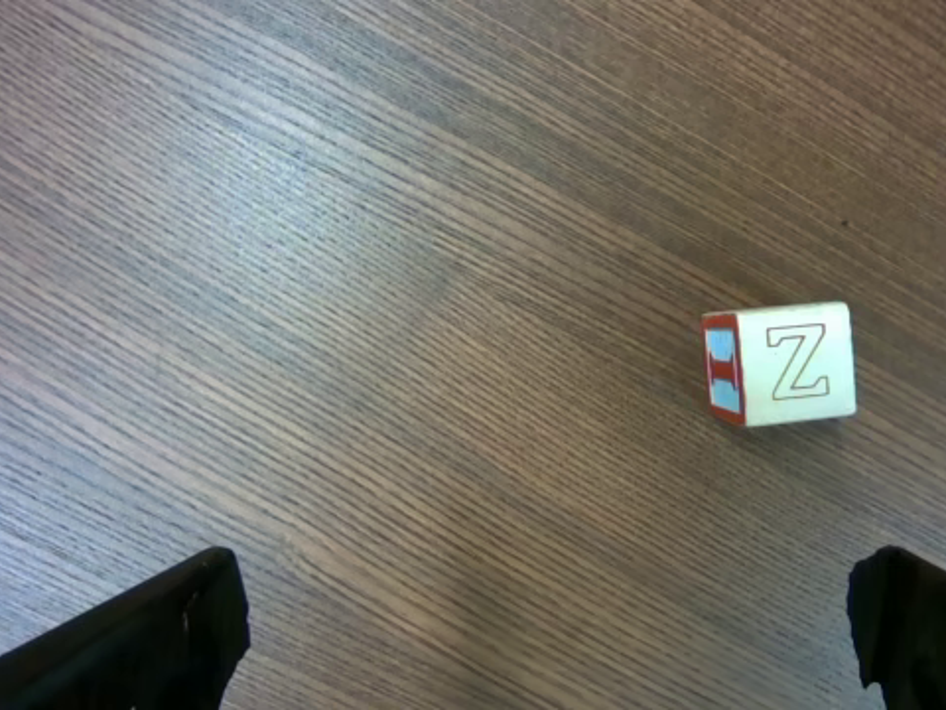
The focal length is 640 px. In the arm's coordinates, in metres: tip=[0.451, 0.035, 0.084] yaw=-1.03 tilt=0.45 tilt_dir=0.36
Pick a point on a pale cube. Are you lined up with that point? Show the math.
Pale cube: pixel (779, 348)
Where the gripper would land: (529, 465)
Gap right in the image ≈ 0.062 m
Gap up in the image ≈ 0.036 m
Image right, in the arm's axes = (cos(yaw), sin(yaw)) = (cos(-1.03), sin(-1.03)) = (0.515, -0.857)
Image up, in the arm's axes = (-sin(yaw), cos(yaw)) = (0.857, 0.515)
Move = gap right * image right + gap up * image up = 0.062 * (0.515, -0.857) + 0.036 * (0.857, 0.515) = (0.063, -0.035) m
Goal = tip + move = (0.451, 0.035) + (0.063, -0.035) = (0.514, 0.000) m
Length of the move = sqrt(0.063^2 + (-0.035)^2) = 0.072 m
Lined up (within 0.02 m)? 0.072 >= 0.02, so no
